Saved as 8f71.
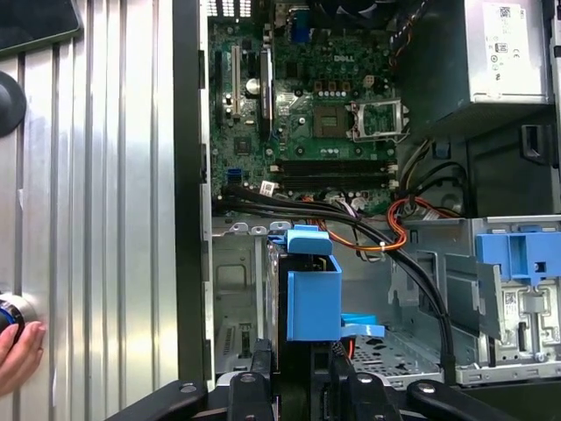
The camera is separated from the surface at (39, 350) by 404 millimeters.
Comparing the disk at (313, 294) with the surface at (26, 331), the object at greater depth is the surface at (26, 331).
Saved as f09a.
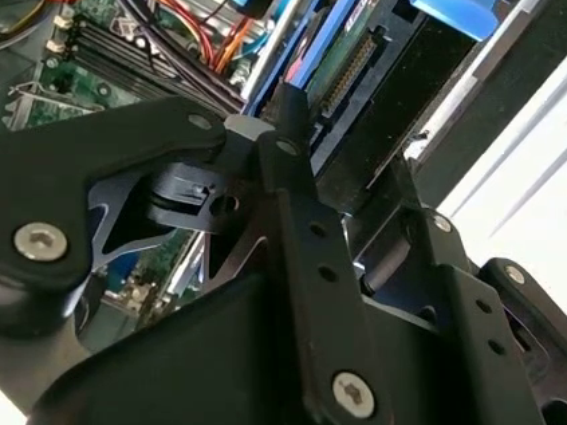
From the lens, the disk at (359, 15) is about 130 millimeters away.
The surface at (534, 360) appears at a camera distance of 106 millimeters.
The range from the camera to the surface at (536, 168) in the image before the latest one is 353 millimeters.
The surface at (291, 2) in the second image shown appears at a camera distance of 229 millimeters.
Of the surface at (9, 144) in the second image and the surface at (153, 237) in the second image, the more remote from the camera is the surface at (153, 237) in the second image.
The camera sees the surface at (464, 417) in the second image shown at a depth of 76 millimeters.
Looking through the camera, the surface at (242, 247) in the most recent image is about 103 millimeters away.
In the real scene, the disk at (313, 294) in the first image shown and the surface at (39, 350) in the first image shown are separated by 428 millimeters, point to point.
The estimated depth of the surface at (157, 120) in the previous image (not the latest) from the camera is 432 millimeters.
